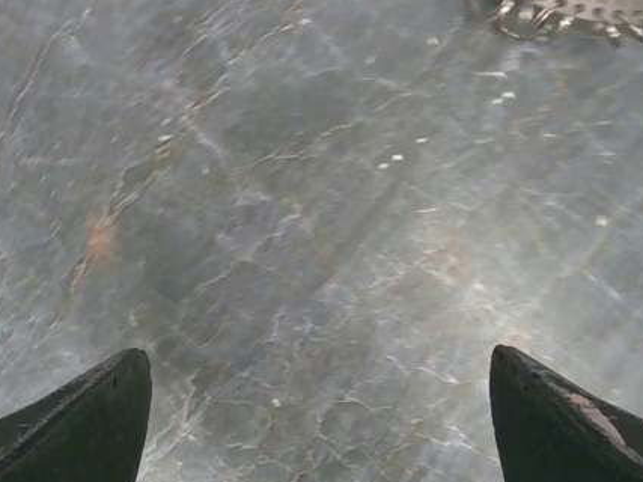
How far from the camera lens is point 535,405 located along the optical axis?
11.3cm

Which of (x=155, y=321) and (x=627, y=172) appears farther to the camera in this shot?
(x=627, y=172)

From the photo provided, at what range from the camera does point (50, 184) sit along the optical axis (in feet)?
0.896

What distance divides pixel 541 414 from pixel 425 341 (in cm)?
18.4

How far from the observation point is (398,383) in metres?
0.292

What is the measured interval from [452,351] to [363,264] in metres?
0.058

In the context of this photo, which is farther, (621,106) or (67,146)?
(621,106)

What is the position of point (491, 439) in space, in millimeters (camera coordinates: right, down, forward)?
(79, 92, 297)

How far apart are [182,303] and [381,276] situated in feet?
0.289

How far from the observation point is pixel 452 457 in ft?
0.964

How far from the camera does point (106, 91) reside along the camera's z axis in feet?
0.910

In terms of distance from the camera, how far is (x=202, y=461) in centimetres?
27.9

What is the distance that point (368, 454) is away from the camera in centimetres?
28.9

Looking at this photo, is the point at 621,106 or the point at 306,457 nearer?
the point at 306,457

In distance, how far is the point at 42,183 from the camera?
0.273 metres

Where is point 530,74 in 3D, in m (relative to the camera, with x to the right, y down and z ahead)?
(0.097, -0.076, 0.304)

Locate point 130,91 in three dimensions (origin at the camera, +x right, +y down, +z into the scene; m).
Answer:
(-0.081, -0.063, 0.279)

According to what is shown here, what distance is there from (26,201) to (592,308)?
25.8 cm

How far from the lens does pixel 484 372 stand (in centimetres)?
29.7

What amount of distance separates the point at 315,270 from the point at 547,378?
175 millimetres

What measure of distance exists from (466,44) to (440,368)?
148 millimetres
